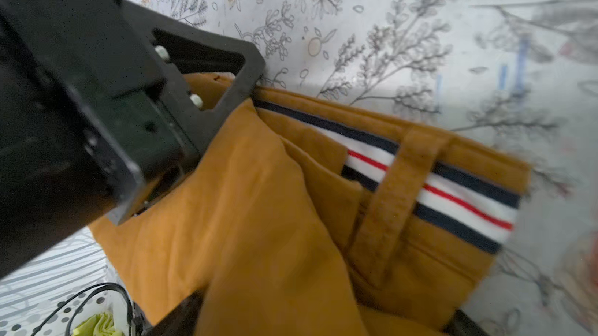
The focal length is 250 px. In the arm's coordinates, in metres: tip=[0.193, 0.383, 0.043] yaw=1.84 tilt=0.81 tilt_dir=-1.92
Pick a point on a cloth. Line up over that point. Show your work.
Cloth: at (328, 197)
Going straight down, the gripper lands at: (359, 279)
Error right in the picture ≈ 0.001 m
Error up in the picture ≈ 0.040 m
Picture right, in the arm's axes = (cos(yaw), sin(yaw)) = (cos(1.84), sin(1.84)) = (-0.266, 0.964)
Picture up, in the arm's axes = (-sin(yaw), cos(yaw)) = (-0.964, -0.266)
Move = error right × picture right + error up × picture up = 0.001 × (-0.266, 0.964) + 0.040 × (-0.964, -0.266) = (-0.039, -0.010) m
Target = tip + move = (0.193, 0.383) + (-0.039, -0.010) = (0.154, 0.373) m
Length of the move = √((-0.039)² + (-0.010)²) = 0.040 m
Lined up already (within 0.02 m)? 0.040 ≥ 0.02, so no
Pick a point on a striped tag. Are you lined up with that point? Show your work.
Striped tag: at (462, 202)
Going straight down, the gripper lands at: (359, 279)
Error right in the picture ≈ 0.044 m
Error up in the picture ≈ 0.041 m
Picture right, in the arm's axes = (cos(yaw), sin(yaw)) = (cos(1.84), sin(1.84)) = (-0.266, 0.964)
Picture up, in the arm's axes = (-sin(yaw), cos(yaw)) = (-0.964, -0.266)
Move = error right × picture right + error up × picture up = 0.044 × (-0.266, 0.964) + 0.041 × (-0.964, -0.266) = (-0.051, 0.032) m
Target = tip + move = (0.193, 0.383) + (-0.051, 0.032) = (0.142, 0.415) m
Length of the move = √((-0.051)² + 0.032²) = 0.060 m
Lined up (within 0.02 m)? 0.060 ≥ 0.02, so no
